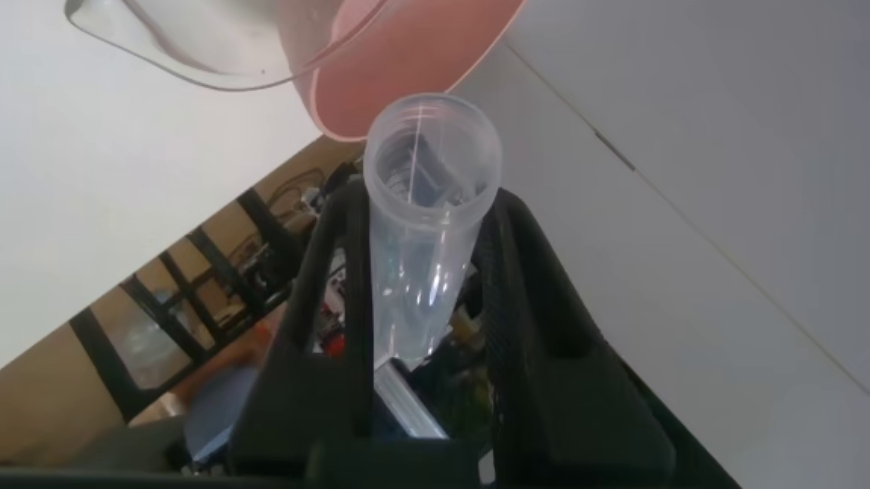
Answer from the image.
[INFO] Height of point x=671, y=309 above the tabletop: 0.30 m
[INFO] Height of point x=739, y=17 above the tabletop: 0.16 m
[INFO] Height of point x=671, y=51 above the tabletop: 0.14 m
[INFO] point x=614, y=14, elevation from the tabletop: 0.10 m
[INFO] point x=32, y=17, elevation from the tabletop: 0.00 m
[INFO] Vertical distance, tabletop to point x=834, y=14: 0.19 m
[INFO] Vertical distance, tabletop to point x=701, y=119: 0.19 m
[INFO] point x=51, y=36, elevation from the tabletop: 0.00 m
